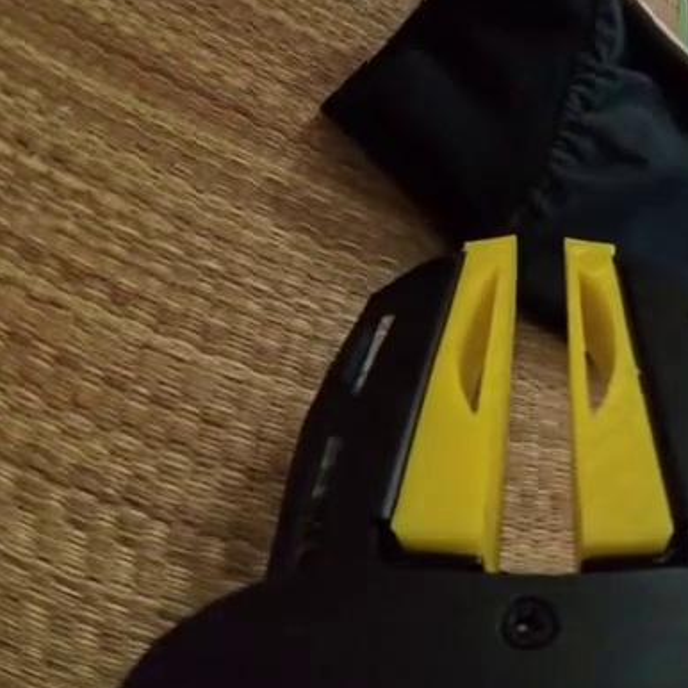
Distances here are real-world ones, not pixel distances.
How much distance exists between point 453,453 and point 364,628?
0.031m

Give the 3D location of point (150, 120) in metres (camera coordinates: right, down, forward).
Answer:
(-0.072, -0.071, 0.163)

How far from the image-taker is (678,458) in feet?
0.204

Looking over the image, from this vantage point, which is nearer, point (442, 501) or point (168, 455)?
point (442, 501)

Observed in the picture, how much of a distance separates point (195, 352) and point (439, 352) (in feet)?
0.297

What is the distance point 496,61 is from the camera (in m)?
0.184

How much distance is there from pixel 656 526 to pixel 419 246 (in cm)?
14.2

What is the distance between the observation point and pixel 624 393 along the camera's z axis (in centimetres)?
7.4

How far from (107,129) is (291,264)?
7.9cm

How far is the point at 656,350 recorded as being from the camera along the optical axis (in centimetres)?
7.7

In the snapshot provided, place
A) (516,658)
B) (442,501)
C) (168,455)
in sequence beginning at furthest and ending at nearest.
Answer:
(168,455), (442,501), (516,658)

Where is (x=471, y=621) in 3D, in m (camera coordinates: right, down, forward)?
(0.012, 0.032, 0.053)

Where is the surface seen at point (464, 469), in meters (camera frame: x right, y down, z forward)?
(0.017, 0.019, 0.075)

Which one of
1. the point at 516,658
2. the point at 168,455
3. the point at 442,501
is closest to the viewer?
the point at 516,658

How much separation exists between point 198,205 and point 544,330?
0.459 ft

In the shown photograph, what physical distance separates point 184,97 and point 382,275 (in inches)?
3.76

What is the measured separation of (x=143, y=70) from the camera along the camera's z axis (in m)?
0.164

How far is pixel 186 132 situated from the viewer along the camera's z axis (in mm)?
166

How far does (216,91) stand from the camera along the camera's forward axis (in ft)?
0.562

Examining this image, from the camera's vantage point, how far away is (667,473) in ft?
0.204

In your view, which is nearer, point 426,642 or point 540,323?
point 426,642

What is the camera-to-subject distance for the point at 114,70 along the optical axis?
16.1cm

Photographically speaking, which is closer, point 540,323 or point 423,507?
point 423,507
